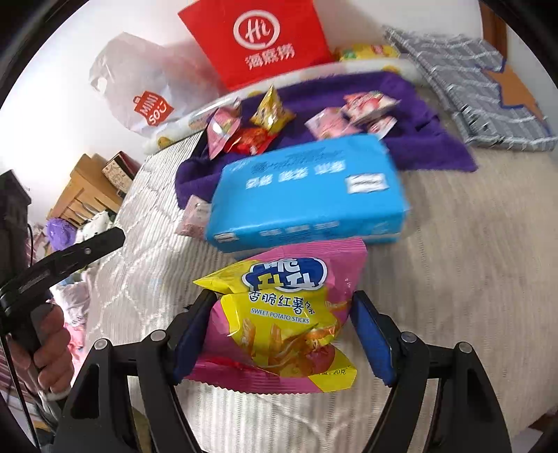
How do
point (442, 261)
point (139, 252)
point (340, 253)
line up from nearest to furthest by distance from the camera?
1. point (340, 253)
2. point (442, 261)
3. point (139, 252)

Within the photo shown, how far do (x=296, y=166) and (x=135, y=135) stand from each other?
0.755 metres

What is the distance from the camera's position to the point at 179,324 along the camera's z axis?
0.258 ft

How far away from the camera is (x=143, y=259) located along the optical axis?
0.911ft

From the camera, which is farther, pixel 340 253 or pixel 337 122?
pixel 337 122

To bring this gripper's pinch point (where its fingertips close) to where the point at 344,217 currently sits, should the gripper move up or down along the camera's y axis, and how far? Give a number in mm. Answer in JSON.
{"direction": "up", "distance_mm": 49}

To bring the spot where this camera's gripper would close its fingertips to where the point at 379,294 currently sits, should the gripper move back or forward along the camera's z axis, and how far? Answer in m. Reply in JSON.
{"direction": "forward", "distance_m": 0.024}

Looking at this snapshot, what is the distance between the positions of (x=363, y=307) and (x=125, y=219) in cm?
46.8

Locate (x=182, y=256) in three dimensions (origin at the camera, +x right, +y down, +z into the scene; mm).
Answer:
(-127, 25, 248)

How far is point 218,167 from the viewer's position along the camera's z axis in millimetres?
301

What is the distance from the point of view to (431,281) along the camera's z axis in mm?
141

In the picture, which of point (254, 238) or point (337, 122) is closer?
point (254, 238)

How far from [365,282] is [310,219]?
71 mm

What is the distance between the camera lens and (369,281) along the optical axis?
16.1cm

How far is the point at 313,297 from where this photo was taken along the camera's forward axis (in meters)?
0.096

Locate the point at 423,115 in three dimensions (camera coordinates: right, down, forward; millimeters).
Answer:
(160, -138, 176)

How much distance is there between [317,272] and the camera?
4.05 inches

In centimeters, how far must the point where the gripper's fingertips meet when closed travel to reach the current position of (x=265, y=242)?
5.2

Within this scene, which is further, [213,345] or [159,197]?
[159,197]

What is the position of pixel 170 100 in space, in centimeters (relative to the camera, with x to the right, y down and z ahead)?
(-24.3, -29.3, 34.4)

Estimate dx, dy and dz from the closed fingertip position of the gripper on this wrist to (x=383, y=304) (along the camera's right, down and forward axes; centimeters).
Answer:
(7.7, 1.6, 1.9)

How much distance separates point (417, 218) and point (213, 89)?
47.2cm

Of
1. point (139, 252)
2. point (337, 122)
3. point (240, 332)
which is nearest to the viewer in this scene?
point (240, 332)

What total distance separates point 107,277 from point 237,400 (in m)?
0.342

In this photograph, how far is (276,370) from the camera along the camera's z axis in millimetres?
87

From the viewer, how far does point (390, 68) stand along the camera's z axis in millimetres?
243

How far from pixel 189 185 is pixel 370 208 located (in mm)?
220
